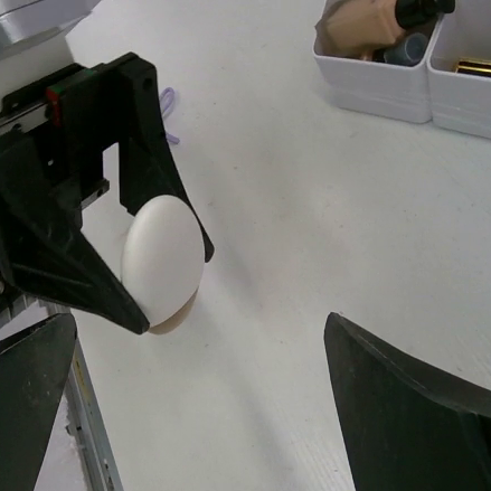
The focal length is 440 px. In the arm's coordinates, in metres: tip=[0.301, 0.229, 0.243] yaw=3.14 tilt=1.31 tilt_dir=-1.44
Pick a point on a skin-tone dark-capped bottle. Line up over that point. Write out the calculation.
Skin-tone dark-capped bottle: pixel (366, 27)
Where the gripper would land: (341, 397)
Offset right in the picture: about 0.065 m
Offset up in the picture: about 0.245 m
Picture right, in the arm's axes = (cos(yaw), sin(yaw)) = (cos(3.14), sin(3.14)) = (-1.000, 0.002)
Picture up, in the arm's axes = (-sin(yaw), cos(yaw)) = (-0.002, -1.000)
Move = offset right * picture right + offset up * picture up = 0.065 * (-1.000, 0.002) + 0.245 * (-0.002, -1.000) = (-0.065, -0.245) m
Target = tip + move = (0.301, 0.229) + (-0.065, -0.245) = (0.236, -0.016) m
Distance to move = sqrt((-0.065)^2 + (-0.245)^2) = 0.253 m
Lined up already (within 0.02 m)? 0.253 >= 0.02, so no
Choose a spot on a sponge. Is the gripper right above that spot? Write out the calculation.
Sponge: pixel (160, 261)
Where the gripper would land: (341, 397)
Offset right in the picture: about -0.053 m
Offset up in the picture: about 0.054 m
Picture right, in the arm's axes = (cos(yaw), sin(yaw)) = (cos(3.14), sin(3.14)) = (-1.000, 0.002)
Picture up, in the arm's axes = (-sin(yaw), cos(yaw)) = (-0.002, -1.000)
Move = offset right * picture right + offset up * picture up = -0.053 * (-1.000, 0.002) + 0.054 * (-0.002, -1.000) = (0.053, -0.054) m
Target = tip + move = (0.301, 0.229) + (0.053, -0.054) = (0.354, 0.175) m
Distance to move = sqrt(0.053^2 + (-0.054)^2) = 0.076 m
Lined up (within 0.02 m)? 0.076 >= 0.02, so no
